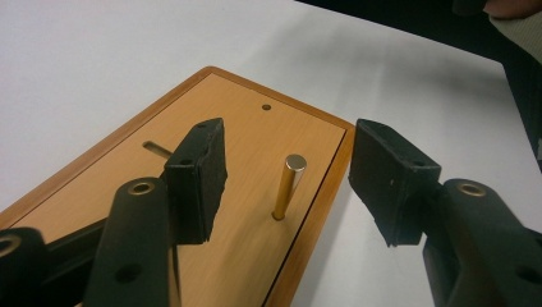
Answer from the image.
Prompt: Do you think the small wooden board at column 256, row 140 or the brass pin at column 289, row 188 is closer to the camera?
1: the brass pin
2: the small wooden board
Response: 1

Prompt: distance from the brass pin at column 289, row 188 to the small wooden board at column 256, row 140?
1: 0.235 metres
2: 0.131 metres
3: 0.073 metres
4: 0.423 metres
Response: 3

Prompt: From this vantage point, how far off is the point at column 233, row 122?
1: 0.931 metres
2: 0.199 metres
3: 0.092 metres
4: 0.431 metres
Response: 2

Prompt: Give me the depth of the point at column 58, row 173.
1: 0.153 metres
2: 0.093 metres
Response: 1

